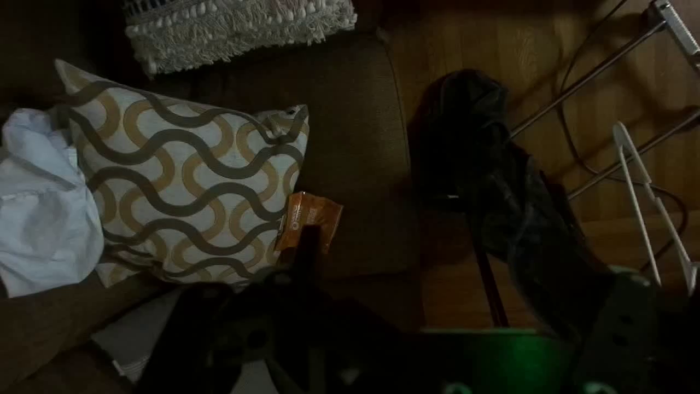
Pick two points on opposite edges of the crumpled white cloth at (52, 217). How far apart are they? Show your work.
Actual size ≈ 32.6 cm
Endpoints: (52, 116), (52, 288)
Size in pixels = 288 − 116 = 172 px
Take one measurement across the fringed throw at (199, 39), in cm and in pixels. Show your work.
Actual size ≈ 39.1 cm
Endpoints: (129, 39), (325, 39)
Size in pixels = 325 − 129 = 196 px
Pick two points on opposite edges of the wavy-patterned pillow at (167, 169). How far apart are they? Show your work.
Actual size ≈ 37.8 cm
Endpoints: (149, 272), (181, 99)
Size in pixels = √((181 − 149)² + (272 − 99)²) = 176 px
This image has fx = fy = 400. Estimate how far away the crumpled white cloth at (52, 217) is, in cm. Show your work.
Distance = focal length × actual size ÷ size in pixels = 400 × 32.6 ÷ 172 = 75.8 cm
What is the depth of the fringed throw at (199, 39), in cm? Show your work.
Distance = focal length × actual size ÷ size in pixels = 400 × 39.1 ÷ 196 = 79.8 cm
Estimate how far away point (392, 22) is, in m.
1.187
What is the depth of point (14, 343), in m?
0.752
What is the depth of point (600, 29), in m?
1.114
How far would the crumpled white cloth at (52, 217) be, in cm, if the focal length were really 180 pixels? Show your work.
Distance = focal length × actual size ÷ size in pixels = 180 × 32.6 ÷ 172 = 34.1 cm
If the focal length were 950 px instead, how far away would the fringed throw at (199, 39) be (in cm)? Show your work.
Distance = focal length × actual size ÷ size in pixels = 950 × 39.1 ÷ 196 = 189.5 cm
